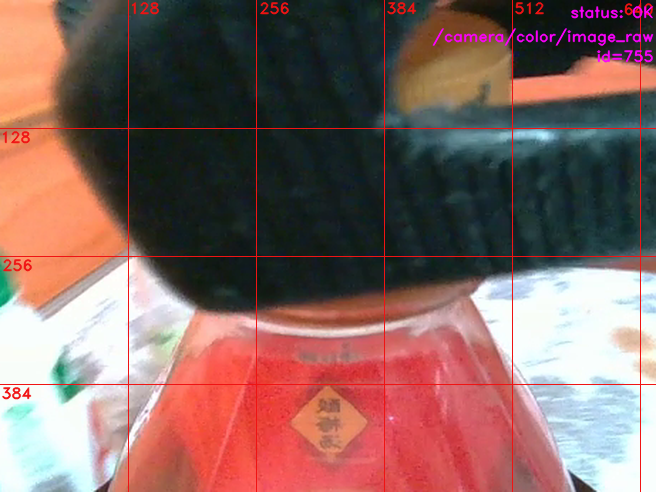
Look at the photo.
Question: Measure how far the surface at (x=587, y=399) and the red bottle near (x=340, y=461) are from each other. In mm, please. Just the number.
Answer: 400

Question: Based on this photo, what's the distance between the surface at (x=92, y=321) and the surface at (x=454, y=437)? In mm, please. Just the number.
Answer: 560

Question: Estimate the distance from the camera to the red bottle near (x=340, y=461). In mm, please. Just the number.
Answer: 63

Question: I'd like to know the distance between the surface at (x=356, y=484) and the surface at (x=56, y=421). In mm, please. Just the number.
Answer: 229

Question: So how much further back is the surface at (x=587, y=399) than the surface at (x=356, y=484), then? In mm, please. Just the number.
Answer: 341

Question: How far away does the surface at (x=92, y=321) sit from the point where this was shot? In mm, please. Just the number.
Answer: 561

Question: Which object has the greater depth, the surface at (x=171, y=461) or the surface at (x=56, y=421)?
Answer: surface at (x=56, y=421)

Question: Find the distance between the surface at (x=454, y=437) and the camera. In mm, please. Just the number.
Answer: 64

